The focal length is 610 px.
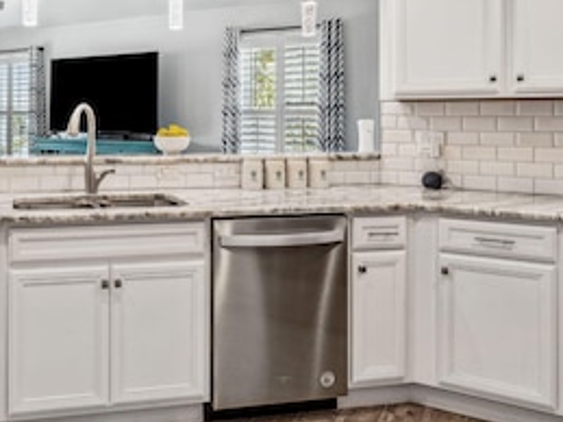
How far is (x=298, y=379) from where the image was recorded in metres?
2.76

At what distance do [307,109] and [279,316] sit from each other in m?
4.29

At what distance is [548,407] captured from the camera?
282 cm

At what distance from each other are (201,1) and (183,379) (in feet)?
16.4

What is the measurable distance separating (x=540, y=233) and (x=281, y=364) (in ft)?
3.68

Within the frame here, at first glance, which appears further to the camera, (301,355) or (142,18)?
(142,18)

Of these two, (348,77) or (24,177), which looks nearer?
(24,177)

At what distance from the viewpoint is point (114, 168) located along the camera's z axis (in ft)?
9.38

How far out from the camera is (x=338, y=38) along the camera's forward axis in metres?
6.27

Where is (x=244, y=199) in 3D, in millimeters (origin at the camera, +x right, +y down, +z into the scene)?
(-184, -62, 2849)

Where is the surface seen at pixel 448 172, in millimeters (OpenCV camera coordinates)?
(801, -224, 3432)

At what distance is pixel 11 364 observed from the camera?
2224 mm

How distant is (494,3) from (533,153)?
77cm

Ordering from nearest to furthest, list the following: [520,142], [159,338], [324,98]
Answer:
[159,338]
[520,142]
[324,98]

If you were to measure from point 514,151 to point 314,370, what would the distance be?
147 centimetres

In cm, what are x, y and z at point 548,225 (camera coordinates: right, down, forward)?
(97, 2, 272)

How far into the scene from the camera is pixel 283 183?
3235mm

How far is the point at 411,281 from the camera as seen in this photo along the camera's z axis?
9.58 feet

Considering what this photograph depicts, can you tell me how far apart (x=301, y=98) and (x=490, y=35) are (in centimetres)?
379

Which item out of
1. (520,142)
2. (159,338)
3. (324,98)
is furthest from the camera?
(324,98)

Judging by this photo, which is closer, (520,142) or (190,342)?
(190,342)

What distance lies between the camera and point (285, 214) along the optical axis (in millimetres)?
2627

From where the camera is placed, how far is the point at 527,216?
8.85 feet
